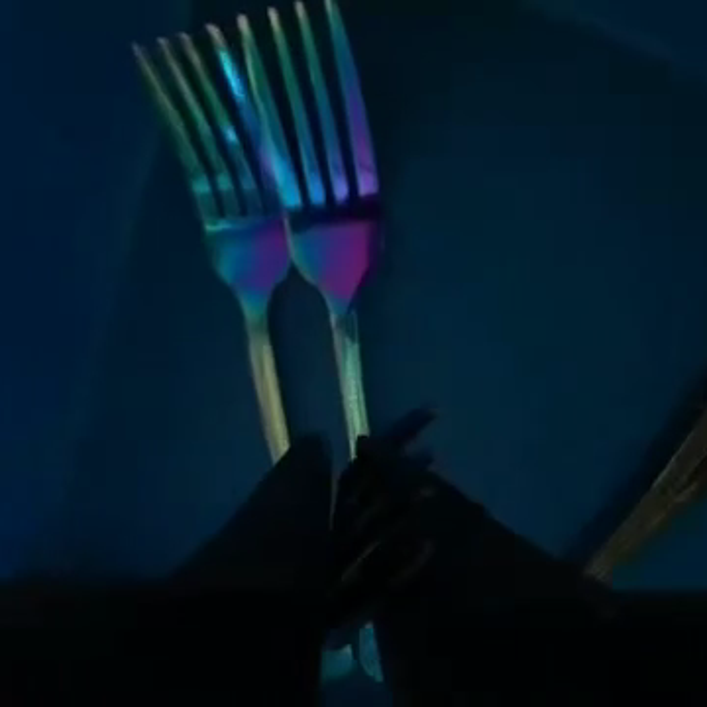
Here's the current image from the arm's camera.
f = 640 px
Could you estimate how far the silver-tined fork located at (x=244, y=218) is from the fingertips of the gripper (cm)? 7.8 centimetres
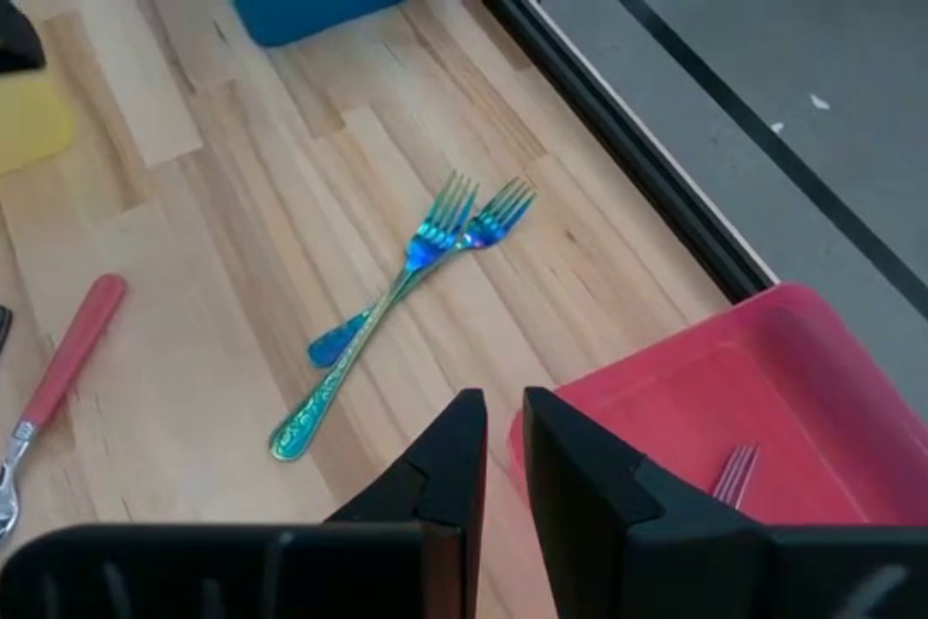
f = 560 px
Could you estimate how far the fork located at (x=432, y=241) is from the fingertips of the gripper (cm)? 26.5 centimetres
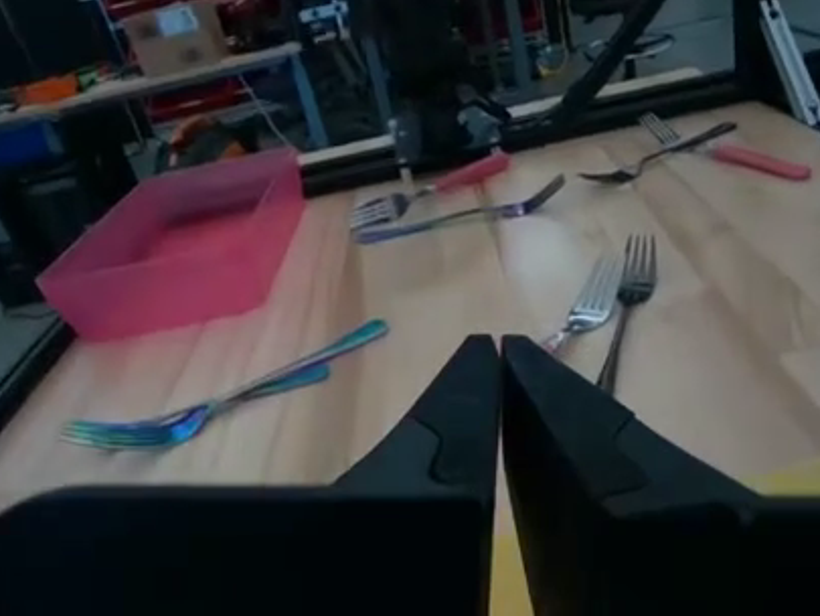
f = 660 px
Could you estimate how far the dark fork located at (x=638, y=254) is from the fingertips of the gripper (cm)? 40.8 centimetres
